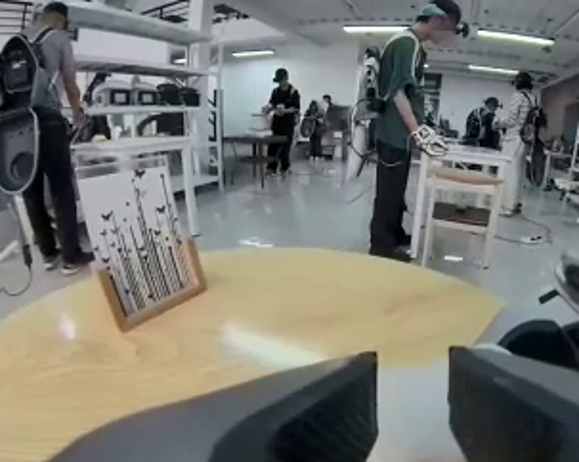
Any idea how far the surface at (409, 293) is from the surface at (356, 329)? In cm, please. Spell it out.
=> nine centimetres
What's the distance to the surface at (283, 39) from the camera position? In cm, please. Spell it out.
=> four hundred seventy-nine centimetres
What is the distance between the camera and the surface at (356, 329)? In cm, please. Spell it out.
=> twenty-six centimetres
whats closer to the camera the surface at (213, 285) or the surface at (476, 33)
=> the surface at (213, 285)
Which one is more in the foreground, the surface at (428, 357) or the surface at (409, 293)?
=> the surface at (428, 357)
